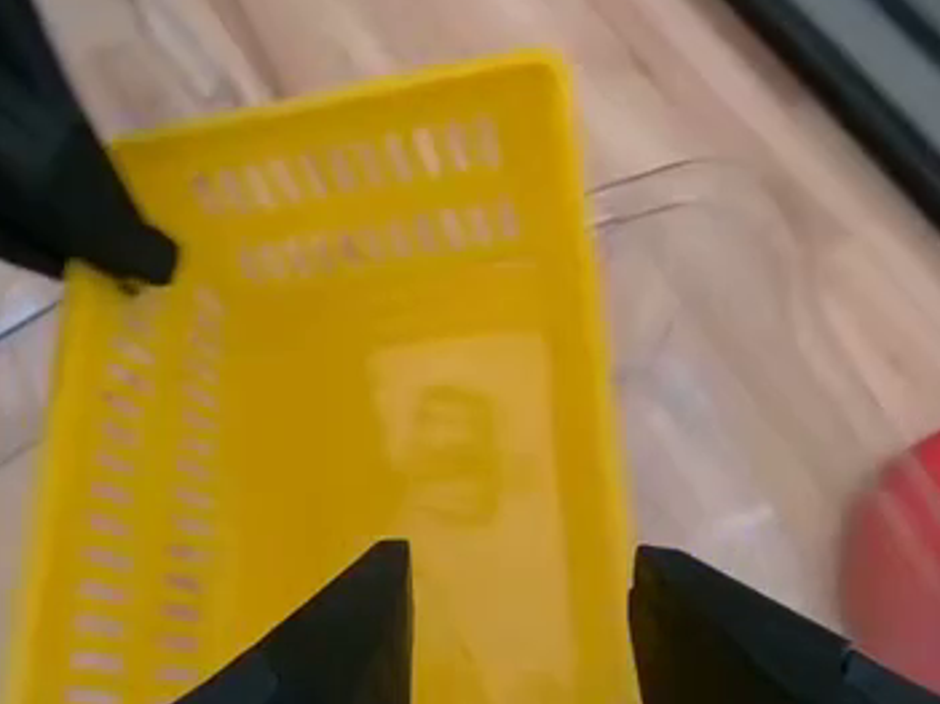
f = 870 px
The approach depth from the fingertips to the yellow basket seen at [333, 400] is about 13.1 centimetres.
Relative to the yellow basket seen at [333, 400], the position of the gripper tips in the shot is lower.
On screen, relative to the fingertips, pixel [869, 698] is lower.
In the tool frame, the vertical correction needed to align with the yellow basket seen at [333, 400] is 2.2 centimetres down.
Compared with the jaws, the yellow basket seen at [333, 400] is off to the left.
